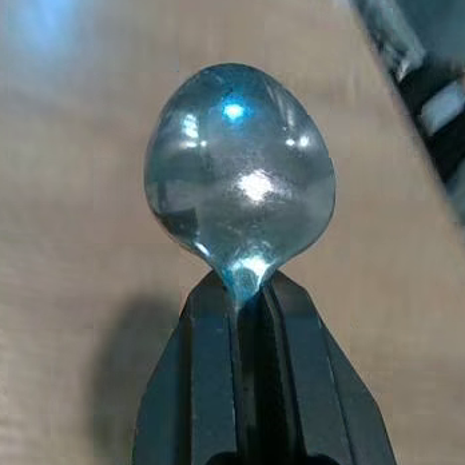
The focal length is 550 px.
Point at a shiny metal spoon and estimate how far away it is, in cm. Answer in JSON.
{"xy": [239, 182], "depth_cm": 10.4}
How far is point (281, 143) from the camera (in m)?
0.11
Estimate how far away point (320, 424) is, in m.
0.07
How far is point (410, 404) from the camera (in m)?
0.14
